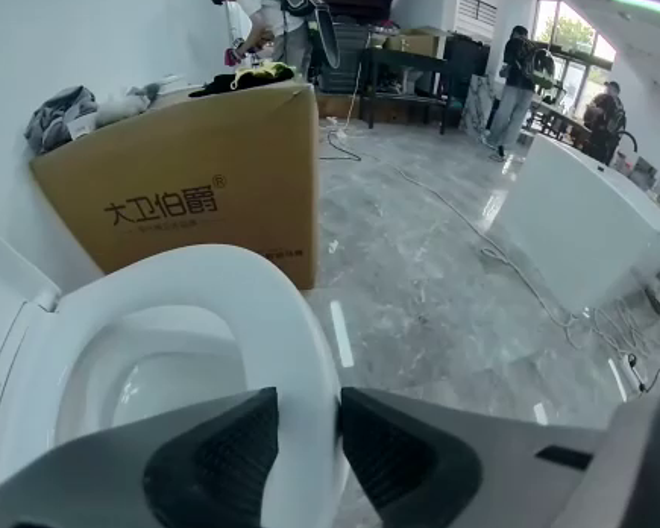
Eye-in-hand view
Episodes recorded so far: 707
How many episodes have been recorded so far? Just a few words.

707 episodes

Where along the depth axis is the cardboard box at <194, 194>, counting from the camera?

roughly 0.51 metres

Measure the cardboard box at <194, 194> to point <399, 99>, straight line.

roughly 3.01 metres

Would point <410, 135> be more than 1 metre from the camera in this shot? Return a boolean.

true

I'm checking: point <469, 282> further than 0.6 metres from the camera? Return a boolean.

true

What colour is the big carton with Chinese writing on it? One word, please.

Brown

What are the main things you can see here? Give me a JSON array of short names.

["toilet", "large cardboard box", "clothes", "people", "cables", "dark table", "windows", "gripper"]

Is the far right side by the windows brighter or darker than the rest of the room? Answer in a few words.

Brighter, with daylight coming in

